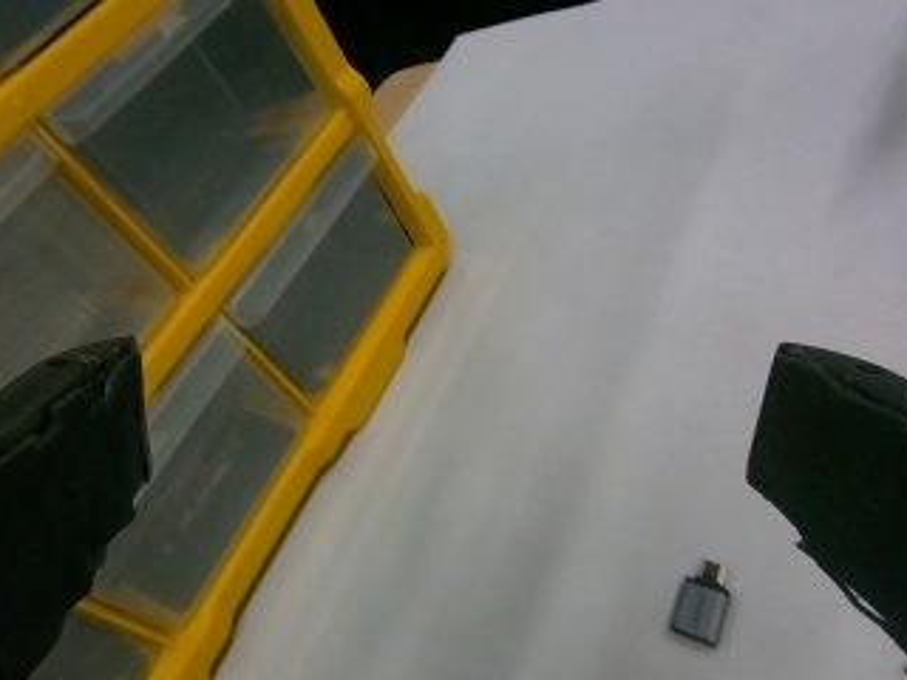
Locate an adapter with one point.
[698, 604]
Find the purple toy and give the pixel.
no purple toy in this image
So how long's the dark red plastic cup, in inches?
not in frame
